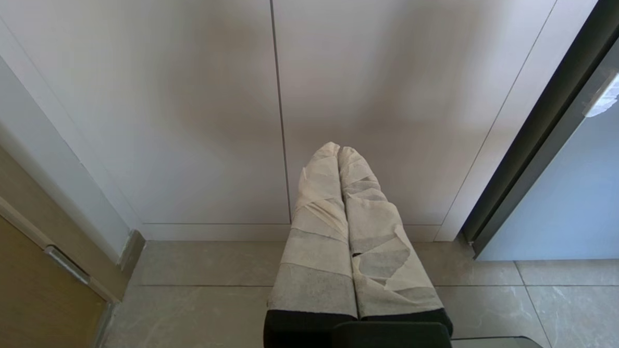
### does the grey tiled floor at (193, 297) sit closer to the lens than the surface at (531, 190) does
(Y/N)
N

